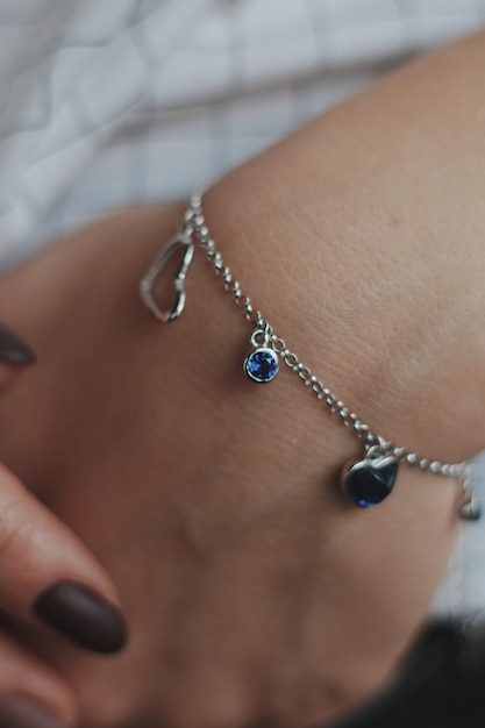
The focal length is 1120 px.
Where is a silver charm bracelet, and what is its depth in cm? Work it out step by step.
Pixel: (275, 350)
Edges: (165, 245), (472, 520)
Size in the image = sqrt((472 - 165)**2 + (520 - 245)**2) = 412 px
Real size ~ 5.2 cm
Distance = focal length * real size / size in the image = 1120 * 5.2 / 412 = 14.1 cm
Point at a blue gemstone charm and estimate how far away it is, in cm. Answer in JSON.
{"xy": [370, 479], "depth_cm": 14.0}
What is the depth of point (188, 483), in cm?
14.7
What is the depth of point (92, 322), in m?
0.154
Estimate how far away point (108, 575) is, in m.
0.158
